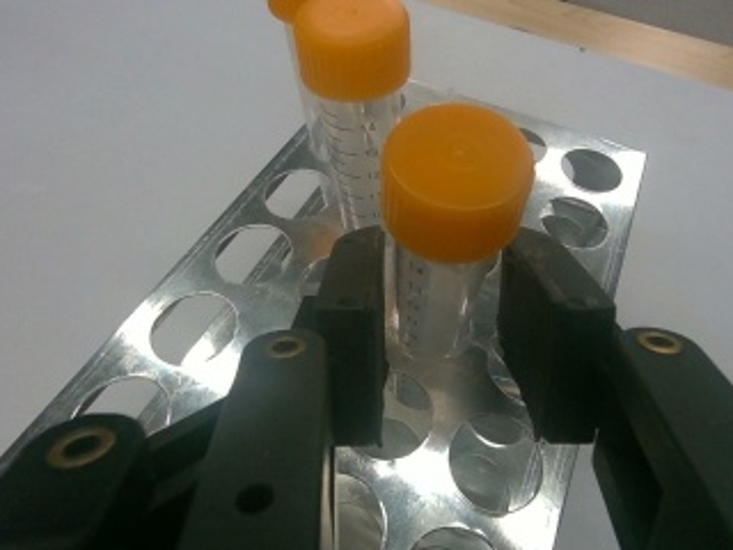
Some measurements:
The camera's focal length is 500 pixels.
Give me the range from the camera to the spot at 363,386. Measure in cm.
7.5 cm
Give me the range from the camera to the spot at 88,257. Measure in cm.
21.5 cm
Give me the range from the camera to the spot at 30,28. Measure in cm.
31.3 cm
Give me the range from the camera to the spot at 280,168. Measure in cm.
14.3 cm
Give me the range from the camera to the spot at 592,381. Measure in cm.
7.5 cm
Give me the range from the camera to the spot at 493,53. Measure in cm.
30.6 cm
